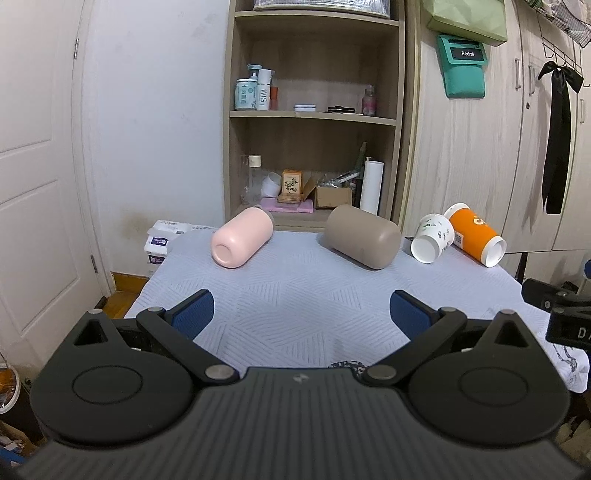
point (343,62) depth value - 84.8 cm
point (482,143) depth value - 61.9 cm
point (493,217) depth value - 69.9 cm
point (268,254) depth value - 42.2 cm
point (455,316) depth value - 8.4 cm
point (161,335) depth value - 7.3 cm
